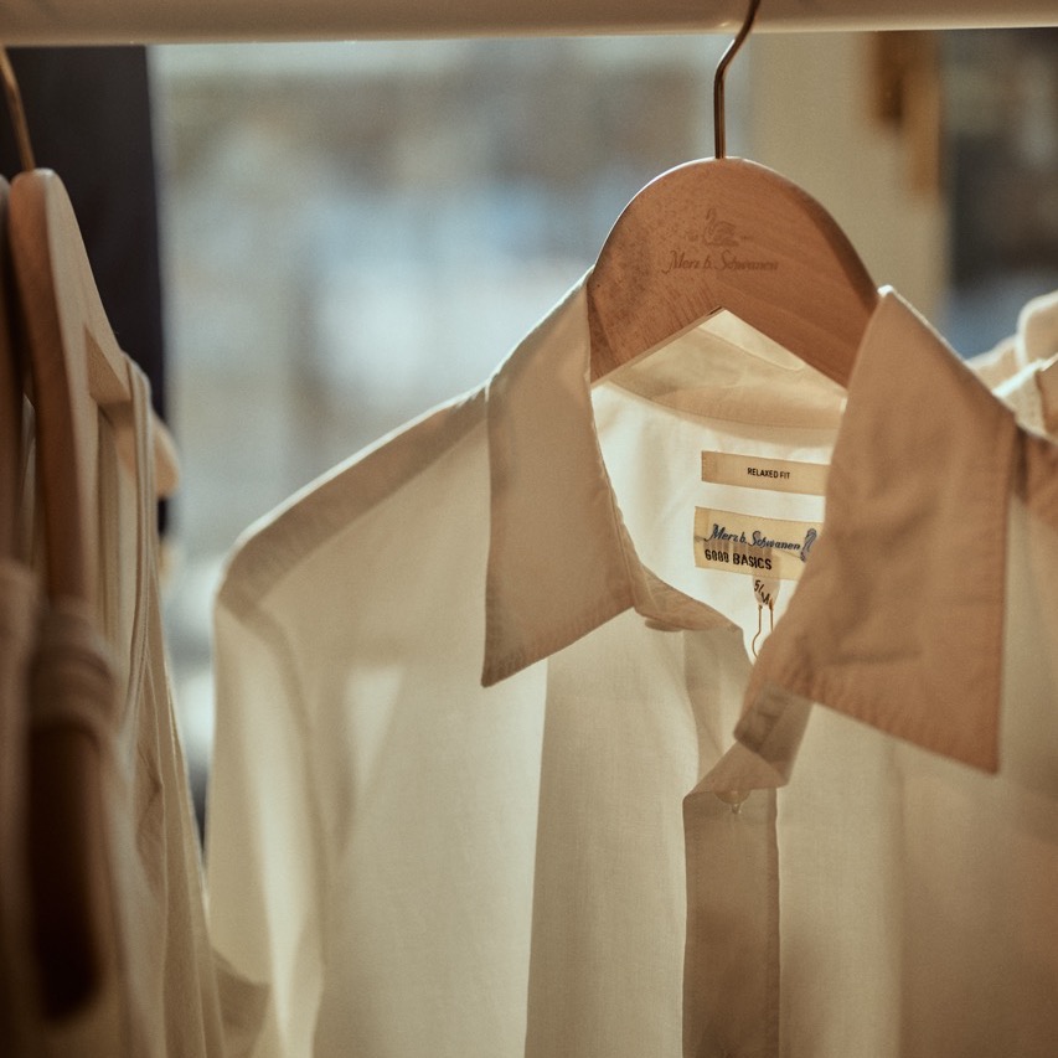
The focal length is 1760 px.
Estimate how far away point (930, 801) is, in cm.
83.5
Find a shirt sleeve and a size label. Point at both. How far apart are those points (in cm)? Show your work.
Shirt sleeve: at (262, 842), depth ≈ 92.0 cm
Size label: at (764, 473), depth ≈ 92.4 cm
Difference in the image plane ≈ 32.7 cm
Depth difference = 92.4 − 92.0 = 0.4 cm
Straight-line distance = √(difference in the image plane² + depth difference²) = √(32.7² + 0.4²) = 32.7 cm
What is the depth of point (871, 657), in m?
0.783
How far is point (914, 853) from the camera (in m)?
0.840
